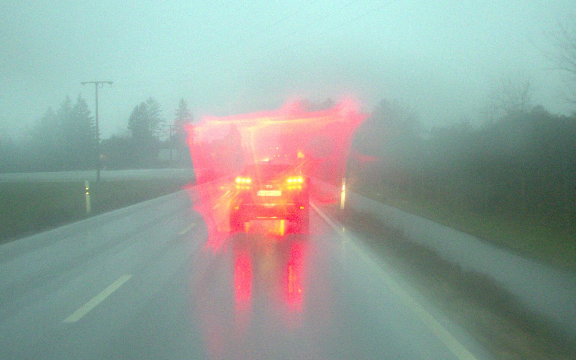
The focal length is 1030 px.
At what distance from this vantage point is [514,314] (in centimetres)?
1137

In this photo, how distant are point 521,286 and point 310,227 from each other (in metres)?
9.39

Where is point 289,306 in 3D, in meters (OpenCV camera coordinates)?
(0.08, 2.69, 21.45)

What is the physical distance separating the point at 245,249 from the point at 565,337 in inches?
484

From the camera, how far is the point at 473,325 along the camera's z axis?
393 inches

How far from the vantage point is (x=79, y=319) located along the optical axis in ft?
32.6

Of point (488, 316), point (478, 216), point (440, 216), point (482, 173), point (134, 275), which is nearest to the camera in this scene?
point (488, 316)

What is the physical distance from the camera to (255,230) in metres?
21.5

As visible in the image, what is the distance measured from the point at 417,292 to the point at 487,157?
1259 inches

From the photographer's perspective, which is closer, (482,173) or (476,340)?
(476,340)

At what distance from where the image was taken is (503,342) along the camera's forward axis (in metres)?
9.29

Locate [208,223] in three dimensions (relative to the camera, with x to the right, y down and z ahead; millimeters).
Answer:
(-1630, 974, 21438)

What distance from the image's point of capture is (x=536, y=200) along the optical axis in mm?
29461

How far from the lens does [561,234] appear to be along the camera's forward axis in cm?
2463

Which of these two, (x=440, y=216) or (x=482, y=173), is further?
(x=482, y=173)

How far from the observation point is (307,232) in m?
21.5

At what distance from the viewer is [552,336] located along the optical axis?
9884 mm

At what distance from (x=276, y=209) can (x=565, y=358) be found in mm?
13108

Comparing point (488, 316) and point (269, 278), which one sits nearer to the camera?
point (488, 316)

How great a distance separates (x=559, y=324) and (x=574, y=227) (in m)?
14.9

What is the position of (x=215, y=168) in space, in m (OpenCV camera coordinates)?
(-1.48, -0.16, 21.60)

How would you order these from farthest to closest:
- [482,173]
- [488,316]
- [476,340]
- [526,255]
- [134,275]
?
[482,173] > [526,255] > [134,275] > [488,316] > [476,340]

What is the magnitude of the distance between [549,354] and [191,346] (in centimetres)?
300
